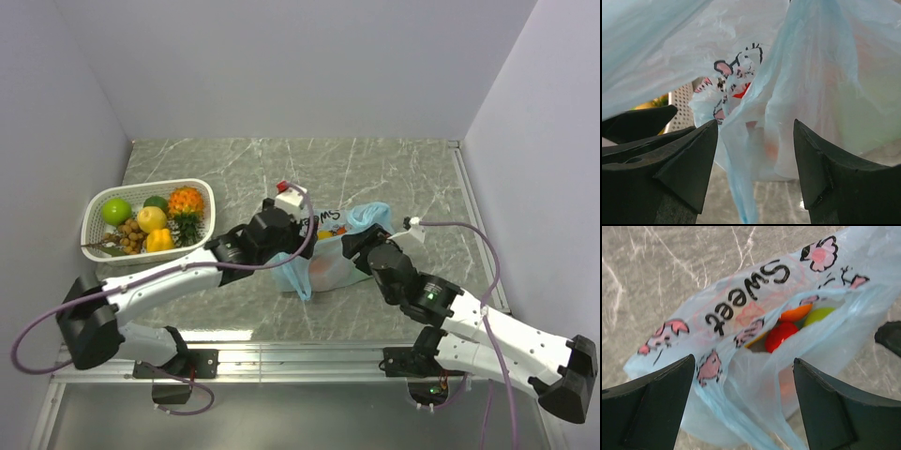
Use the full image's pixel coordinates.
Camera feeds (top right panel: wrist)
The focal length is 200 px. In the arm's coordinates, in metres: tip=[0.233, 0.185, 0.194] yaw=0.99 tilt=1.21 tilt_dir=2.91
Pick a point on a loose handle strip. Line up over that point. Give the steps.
Loose handle strip: at (740, 184)
Going straight down, the gripper lands at: (833, 132)
Gap right in the image ≈ -0.117 m
Gap up in the image ≈ -0.070 m
Image right, in the arm's axes = (cos(yaw), sin(yaw)) = (cos(0.99), sin(0.99)) = (0.549, 0.836)
Image up, in the arm's axes = (-sin(yaw), cos(yaw)) = (-0.836, 0.549)
Move = gap right × image right + gap up × image up = -0.117 × (0.549, 0.836) + (-0.070) × (-0.836, 0.549) = (-0.006, -0.136) m
Target = tip + move = (0.233, 0.185) + (-0.006, -0.136) = (0.227, 0.049) m
Distance to move = √((-0.006)² + (-0.136)²) = 0.136 m
Lined up to begin with (within 0.02 m)? 0.136 ≥ 0.02, so no
